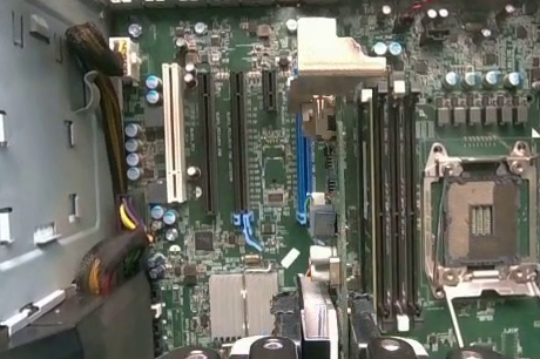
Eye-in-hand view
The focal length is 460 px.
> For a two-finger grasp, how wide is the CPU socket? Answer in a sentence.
The width of the CPU socket is 7.6 cm.
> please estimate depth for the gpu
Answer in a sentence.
The gpu is at a depth of 12.4 cm.
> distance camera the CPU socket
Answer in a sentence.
The camera's distance to the CPU socket comes out to 30.3 cm.
